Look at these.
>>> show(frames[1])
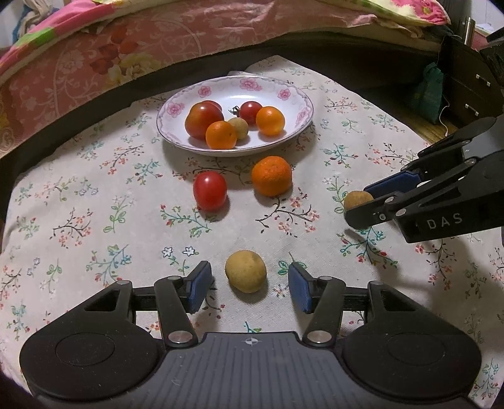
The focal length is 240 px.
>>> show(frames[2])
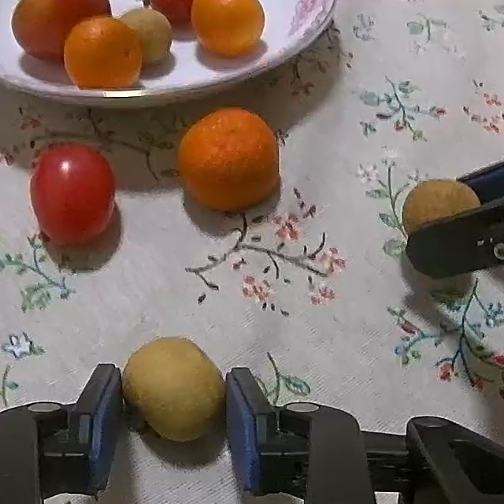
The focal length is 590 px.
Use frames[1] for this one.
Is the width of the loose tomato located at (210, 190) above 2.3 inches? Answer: no
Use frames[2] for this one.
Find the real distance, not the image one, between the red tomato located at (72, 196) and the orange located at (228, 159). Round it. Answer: 2 inches
